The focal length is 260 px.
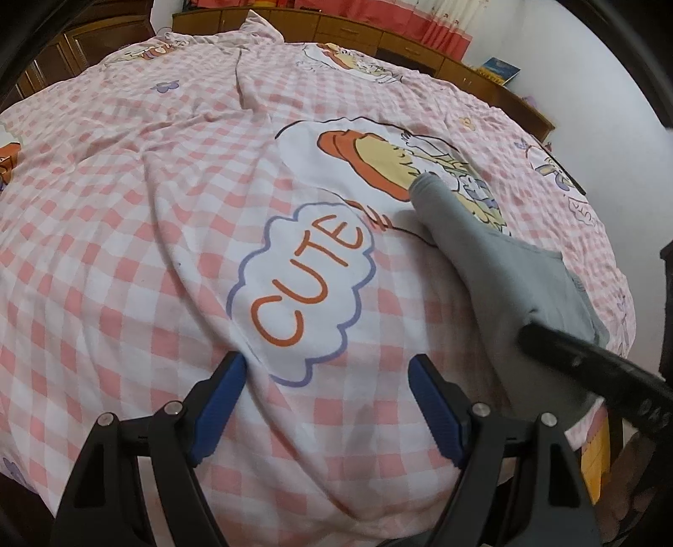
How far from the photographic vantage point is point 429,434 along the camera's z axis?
5.53 inches

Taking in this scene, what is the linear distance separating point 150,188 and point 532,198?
0.635 metres

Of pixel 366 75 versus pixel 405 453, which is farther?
pixel 366 75

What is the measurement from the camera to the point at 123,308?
11.5 centimetres

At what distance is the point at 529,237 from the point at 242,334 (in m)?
0.429

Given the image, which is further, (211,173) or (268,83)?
(268,83)

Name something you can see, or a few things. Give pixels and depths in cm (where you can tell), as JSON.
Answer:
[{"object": "sheet", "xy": [126, 211], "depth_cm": 14.8}, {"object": "pants", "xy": [496, 274], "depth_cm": 13.3}, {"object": "white wall", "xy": [589, 76]}]

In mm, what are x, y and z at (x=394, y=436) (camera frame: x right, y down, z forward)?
(42, 92, 135)

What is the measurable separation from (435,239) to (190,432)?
20.2cm

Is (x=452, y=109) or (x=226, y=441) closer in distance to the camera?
(x=226, y=441)

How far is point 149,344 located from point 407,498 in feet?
0.584

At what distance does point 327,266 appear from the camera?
16.0 centimetres

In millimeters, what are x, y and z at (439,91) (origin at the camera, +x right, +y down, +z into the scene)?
(349, -598, 560)

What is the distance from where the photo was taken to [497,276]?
0.434 ft

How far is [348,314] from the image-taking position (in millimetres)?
149

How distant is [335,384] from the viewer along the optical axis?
13.6 centimetres

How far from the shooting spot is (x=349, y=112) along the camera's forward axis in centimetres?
34.6

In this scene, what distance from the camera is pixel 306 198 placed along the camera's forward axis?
0.644ft
